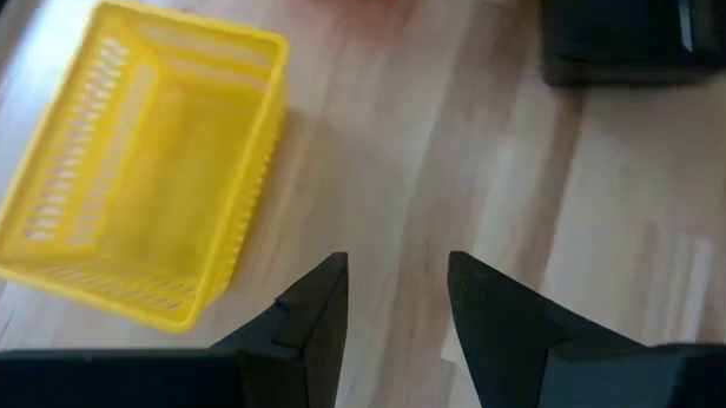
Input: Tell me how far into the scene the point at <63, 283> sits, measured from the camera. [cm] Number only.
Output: 18.7
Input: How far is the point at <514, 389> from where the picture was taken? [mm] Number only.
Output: 69
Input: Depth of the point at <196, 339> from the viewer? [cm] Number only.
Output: 23.2
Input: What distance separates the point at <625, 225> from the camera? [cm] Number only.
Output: 22.8
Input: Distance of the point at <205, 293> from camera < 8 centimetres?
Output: No
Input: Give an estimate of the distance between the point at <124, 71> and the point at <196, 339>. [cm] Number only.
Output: 17.0
